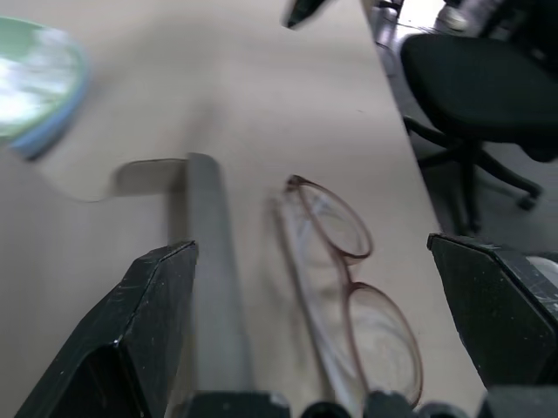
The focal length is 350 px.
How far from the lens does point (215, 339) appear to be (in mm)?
126

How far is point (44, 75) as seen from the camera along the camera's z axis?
234 millimetres

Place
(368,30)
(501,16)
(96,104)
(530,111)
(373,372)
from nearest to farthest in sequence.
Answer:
(373,372) < (96,104) < (368,30) < (530,111) < (501,16)

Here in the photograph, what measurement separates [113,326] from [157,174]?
150 mm

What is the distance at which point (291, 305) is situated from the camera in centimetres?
16.5

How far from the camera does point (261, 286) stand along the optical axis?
0.555ft

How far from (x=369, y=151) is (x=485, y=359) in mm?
176

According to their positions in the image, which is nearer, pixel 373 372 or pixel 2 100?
pixel 373 372

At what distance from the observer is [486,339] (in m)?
0.076

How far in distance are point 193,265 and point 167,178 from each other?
0.097 m

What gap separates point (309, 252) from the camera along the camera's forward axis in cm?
18.3

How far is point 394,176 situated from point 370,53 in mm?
158

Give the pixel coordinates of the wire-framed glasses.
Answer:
(347, 289)

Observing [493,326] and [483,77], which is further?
[483,77]

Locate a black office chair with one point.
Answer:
[476, 83]

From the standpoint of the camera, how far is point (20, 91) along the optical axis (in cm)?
22.3

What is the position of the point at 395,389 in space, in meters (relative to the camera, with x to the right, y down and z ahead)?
(0.049, 0.077, 0.146)

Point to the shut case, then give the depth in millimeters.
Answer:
(208, 287), 138 millimeters

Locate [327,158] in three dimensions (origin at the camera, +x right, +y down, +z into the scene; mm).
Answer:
(31, -34, 227)

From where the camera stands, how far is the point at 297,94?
26.8 cm
